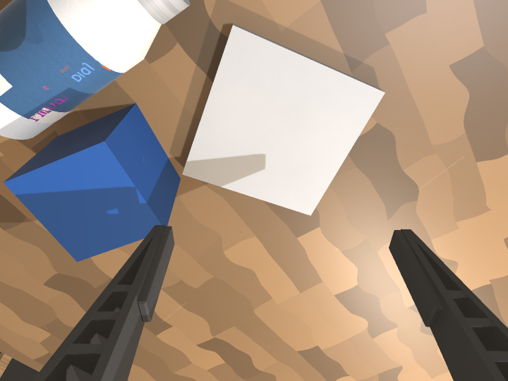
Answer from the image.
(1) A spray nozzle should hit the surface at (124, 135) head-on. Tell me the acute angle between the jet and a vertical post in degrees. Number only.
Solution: 90
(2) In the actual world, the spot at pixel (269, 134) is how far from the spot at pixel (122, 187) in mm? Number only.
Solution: 79
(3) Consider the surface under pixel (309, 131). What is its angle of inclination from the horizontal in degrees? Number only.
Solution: 0
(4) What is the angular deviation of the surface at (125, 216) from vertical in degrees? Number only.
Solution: 90
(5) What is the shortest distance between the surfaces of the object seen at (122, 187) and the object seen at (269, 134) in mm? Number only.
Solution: 5
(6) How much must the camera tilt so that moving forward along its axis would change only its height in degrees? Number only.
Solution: 32
